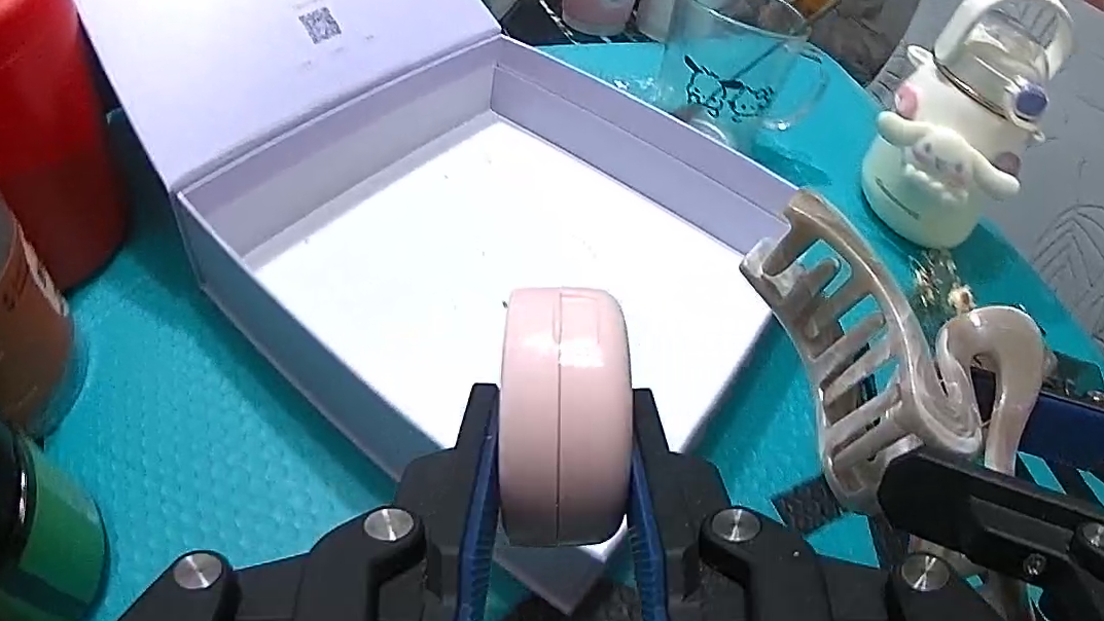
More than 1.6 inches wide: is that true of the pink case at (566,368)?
no
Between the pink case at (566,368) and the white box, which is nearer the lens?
pink case
